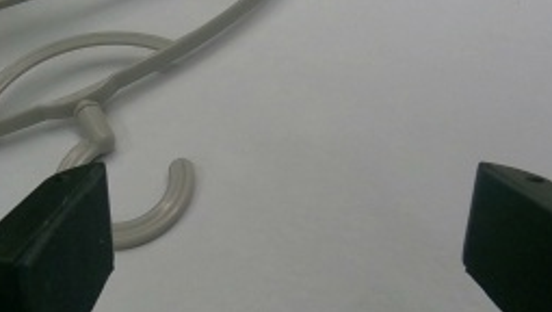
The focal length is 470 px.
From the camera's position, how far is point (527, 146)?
232mm

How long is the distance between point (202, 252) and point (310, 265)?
0.045m

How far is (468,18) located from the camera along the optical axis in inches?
11.65

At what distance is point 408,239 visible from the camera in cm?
19.9

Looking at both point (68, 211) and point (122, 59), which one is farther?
point (122, 59)

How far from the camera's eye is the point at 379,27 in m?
0.291

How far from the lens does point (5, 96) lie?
0.256 meters

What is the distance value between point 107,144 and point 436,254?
0.159 meters

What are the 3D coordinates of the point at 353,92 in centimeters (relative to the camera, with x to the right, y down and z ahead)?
(4.1, -3.4, 25.6)

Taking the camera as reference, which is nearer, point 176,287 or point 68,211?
point 68,211

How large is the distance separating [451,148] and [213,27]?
0.153 m

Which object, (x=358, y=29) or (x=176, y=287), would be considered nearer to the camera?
(x=176, y=287)

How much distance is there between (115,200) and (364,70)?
0.493 ft

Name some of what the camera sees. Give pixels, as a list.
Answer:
- hanger [219,29]

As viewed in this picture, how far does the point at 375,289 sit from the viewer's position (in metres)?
0.185

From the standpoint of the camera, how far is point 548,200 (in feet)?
0.275

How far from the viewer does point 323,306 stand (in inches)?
7.09

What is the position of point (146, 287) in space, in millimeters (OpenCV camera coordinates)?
(-52, 52, 184)
